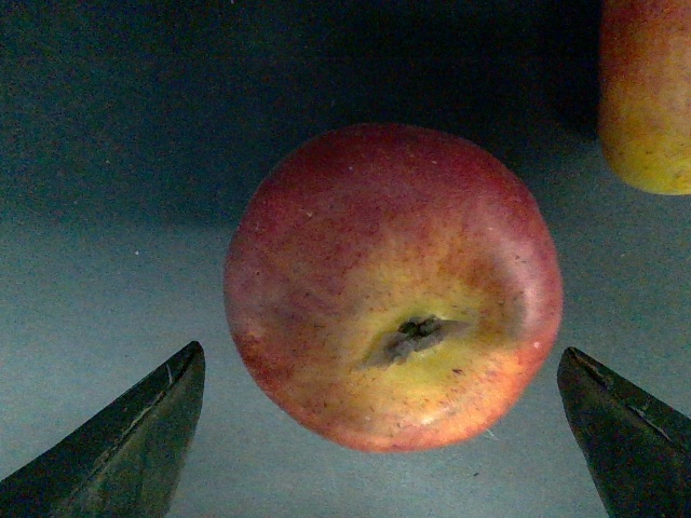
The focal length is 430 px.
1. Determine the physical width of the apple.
67 mm
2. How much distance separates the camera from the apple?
76 mm
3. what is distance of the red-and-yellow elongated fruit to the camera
102 mm
